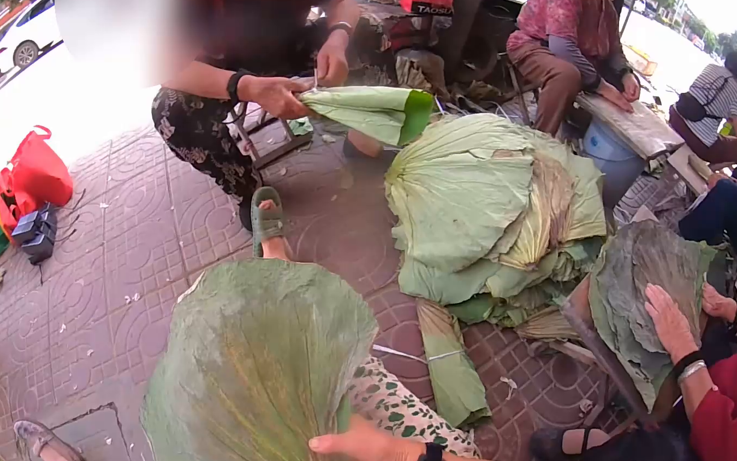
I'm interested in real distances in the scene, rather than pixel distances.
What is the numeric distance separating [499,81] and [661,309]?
1344 millimetres

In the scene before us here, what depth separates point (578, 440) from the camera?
579 mm

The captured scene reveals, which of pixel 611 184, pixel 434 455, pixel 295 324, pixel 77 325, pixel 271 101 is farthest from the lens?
pixel 611 184

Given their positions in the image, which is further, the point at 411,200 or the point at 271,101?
the point at 411,200

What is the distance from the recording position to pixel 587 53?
3.162 ft

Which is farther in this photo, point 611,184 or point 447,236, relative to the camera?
point 611,184

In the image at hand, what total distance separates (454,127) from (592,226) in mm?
488

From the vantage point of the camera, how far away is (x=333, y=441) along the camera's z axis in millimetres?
340

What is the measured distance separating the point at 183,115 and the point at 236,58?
27.1 cm

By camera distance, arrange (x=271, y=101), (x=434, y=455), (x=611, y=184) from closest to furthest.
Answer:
(x=434, y=455)
(x=271, y=101)
(x=611, y=184)

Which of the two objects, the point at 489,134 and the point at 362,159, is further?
the point at 362,159

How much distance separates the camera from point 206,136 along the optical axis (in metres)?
0.72

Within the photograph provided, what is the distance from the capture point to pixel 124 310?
0.81m

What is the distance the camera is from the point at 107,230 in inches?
39.46

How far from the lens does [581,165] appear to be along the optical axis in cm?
84.6

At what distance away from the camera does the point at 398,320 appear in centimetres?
84.1

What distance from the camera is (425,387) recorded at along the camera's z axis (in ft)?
2.43

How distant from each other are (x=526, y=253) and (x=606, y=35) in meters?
1.13

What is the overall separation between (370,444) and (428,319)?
48.2 cm

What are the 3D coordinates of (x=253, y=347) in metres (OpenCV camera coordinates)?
(-0.146, 0.146, 0.392)

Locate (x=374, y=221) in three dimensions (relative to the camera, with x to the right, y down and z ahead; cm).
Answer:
(1.9, -2.9, 104.2)

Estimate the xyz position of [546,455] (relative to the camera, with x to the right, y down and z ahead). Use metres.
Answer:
(0.442, 0.546, 0.606)

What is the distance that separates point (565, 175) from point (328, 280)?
2.426 ft
